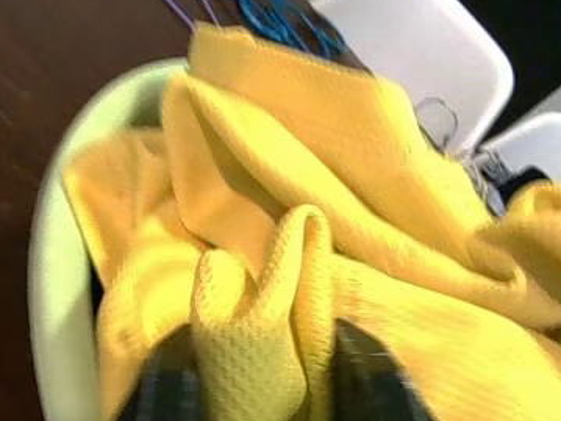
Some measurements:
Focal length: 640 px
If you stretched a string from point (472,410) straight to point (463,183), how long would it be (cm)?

5.4

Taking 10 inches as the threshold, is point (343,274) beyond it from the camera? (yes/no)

no

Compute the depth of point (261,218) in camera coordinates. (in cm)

13.2

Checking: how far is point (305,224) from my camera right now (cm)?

11.0

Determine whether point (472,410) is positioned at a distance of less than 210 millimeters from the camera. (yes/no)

yes

